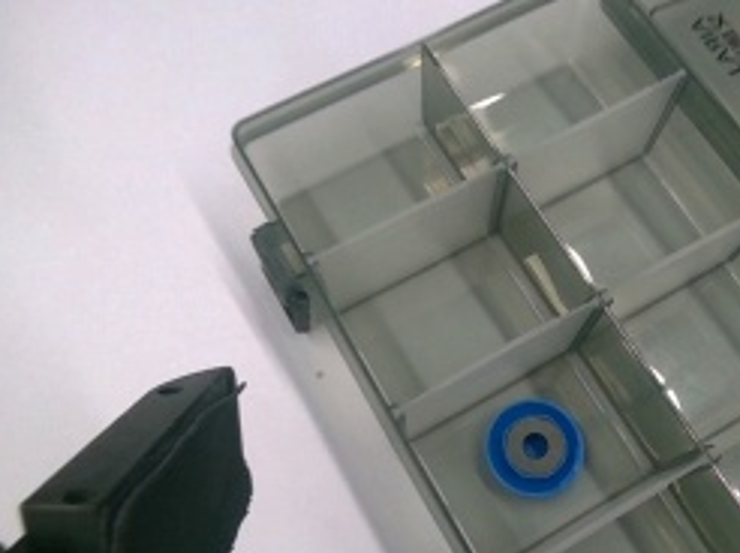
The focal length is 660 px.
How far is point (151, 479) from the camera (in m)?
0.069
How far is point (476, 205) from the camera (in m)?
0.198
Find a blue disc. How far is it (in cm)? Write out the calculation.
Location: (536, 452)
Opposite edges: (485, 449), (582, 449)
Span in the image = 582 - 485 = 97 px
True span ≈ 2.9 cm
Distance = focal length · true span / span in the image = 660 · 2.9 / 97 = 19.7 cm
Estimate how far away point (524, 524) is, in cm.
19.6
